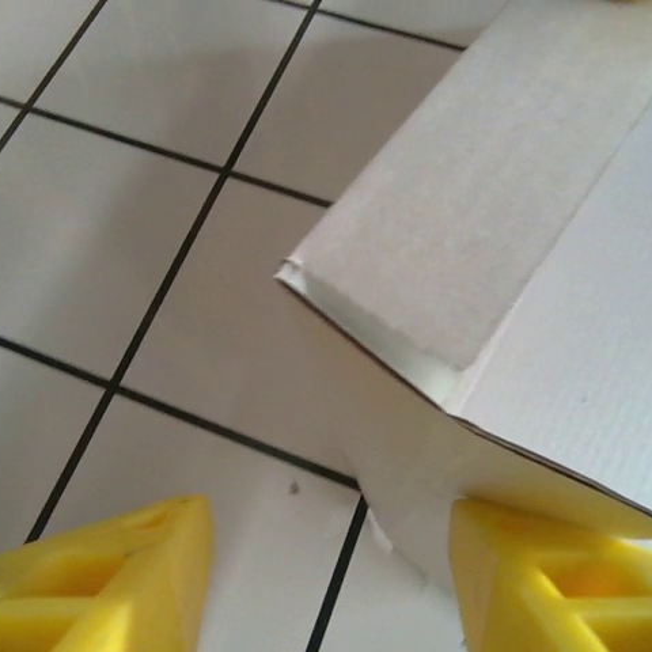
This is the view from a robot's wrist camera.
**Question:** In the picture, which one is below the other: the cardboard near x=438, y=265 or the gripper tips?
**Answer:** The gripper tips.

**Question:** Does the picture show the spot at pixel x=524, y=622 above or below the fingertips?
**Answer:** Below.

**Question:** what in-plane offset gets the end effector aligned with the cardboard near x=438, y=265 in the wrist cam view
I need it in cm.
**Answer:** Right by 1.3 cm / up by 4.9 cm.

